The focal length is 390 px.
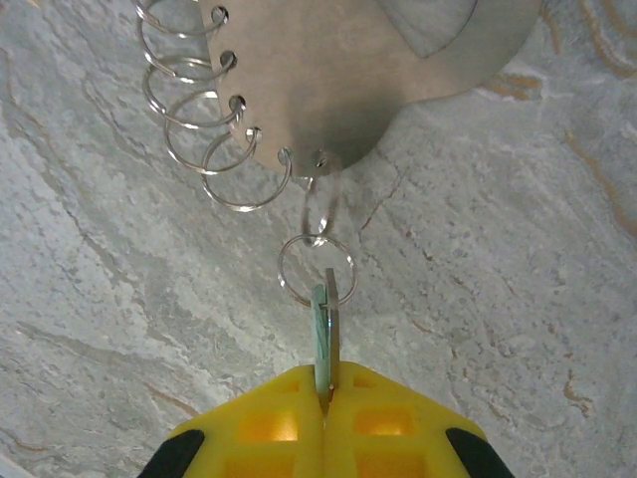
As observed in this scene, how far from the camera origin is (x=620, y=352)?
0.104m

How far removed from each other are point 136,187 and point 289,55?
0.182 ft

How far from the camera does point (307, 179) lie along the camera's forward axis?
0.339ft

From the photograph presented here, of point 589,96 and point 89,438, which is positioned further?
point 89,438

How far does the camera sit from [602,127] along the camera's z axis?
0.092 metres

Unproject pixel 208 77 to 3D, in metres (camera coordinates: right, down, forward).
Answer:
(-0.029, -0.042, 0.099)

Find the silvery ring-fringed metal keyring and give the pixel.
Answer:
[337,91]

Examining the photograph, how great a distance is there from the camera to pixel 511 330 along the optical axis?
10.7 centimetres

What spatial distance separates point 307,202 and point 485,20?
0.061 m

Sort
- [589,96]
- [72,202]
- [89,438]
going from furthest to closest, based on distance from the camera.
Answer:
[89,438] → [72,202] → [589,96]

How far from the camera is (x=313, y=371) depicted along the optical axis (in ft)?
0.284

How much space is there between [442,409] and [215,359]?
0.075m

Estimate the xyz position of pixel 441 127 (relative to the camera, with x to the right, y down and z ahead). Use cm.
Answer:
(3.0, -2.8, 9.6)

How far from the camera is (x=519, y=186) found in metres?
0.097

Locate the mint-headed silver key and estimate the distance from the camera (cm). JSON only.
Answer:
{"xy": [321, 320], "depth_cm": 7.3}

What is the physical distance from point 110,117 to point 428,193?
0.289 ft

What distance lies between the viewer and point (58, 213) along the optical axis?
0.114 meters

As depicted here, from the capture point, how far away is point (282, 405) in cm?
7.2

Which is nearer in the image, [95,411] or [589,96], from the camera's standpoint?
[589,96]
